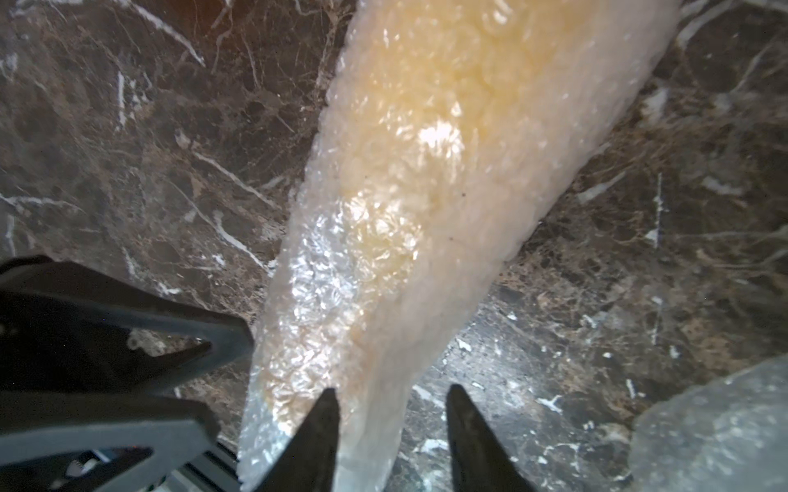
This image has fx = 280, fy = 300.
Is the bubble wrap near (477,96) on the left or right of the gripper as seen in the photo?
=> Right.
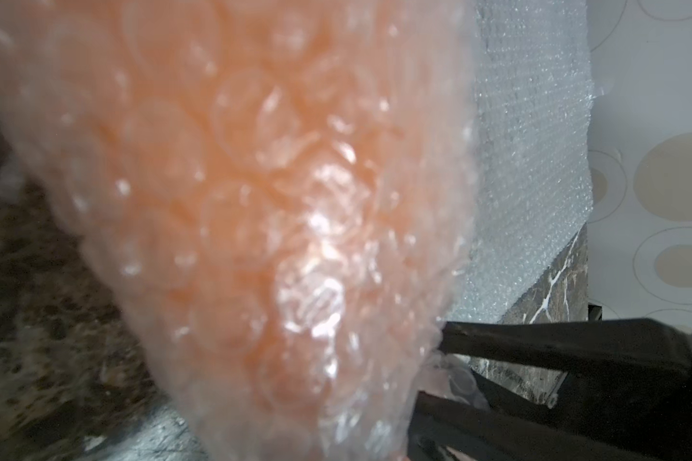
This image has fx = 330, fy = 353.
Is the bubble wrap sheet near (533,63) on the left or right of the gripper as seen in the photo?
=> Right.
